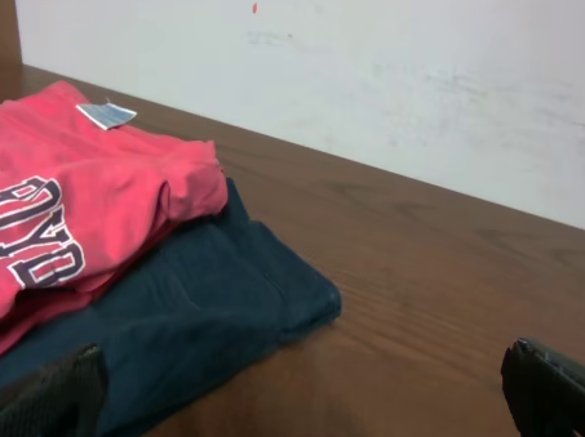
After a 300 millimetres push forward along its pointing axis, is the end effector still shy of the navy garment at column 221, row 295?
no
Give me the fingertip distance to the pink garment at column 35, row 195.
194 millimetres
For the next grasp on the navy garment at column 221, row 295, shift left or shift right?
left
